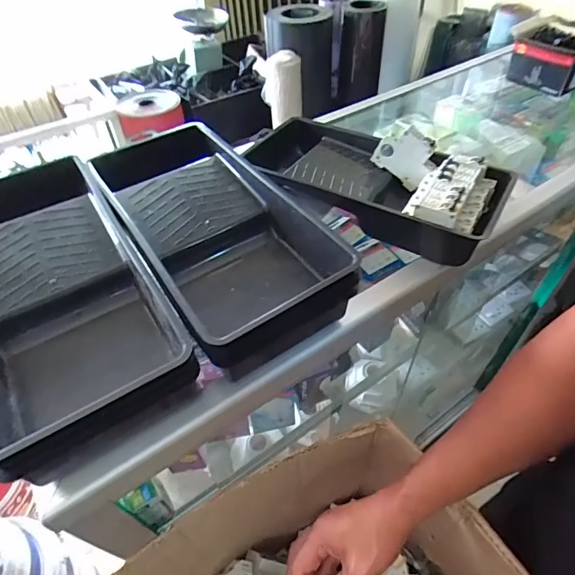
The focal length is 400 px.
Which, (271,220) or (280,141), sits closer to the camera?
(271,220)

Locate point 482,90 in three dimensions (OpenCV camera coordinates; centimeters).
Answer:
(48.0, -48.5, 98.9)

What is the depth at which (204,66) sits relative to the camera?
254.5cm

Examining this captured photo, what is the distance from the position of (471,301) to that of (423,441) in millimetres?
538

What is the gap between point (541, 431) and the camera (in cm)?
36.7

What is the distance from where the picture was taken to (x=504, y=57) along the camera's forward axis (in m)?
0.96

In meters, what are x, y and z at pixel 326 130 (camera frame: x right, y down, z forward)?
(0.059, -0.237, 0.606)

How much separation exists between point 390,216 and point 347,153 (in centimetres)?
19.2

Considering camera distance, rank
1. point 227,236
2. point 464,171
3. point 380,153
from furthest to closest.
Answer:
point 380,153 > point 464,171 > point 227,236

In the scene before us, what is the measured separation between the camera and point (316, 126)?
0.61m

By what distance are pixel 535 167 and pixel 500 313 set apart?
0.37 metres

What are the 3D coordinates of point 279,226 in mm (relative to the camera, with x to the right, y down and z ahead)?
(-8, -67, 442)

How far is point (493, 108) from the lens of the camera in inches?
35.29

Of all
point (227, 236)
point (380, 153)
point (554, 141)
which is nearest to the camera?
point (227, 236)

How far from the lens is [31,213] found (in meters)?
0.43

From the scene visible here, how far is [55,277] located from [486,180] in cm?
49.3

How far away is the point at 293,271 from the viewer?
0.42 meters

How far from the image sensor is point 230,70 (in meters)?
2.55

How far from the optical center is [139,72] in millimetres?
2347

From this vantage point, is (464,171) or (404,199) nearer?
(464,171)

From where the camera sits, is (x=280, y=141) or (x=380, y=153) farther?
(x=280, y=141)

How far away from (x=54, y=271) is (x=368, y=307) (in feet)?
1.02

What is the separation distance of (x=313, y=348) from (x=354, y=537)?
0.669 ft
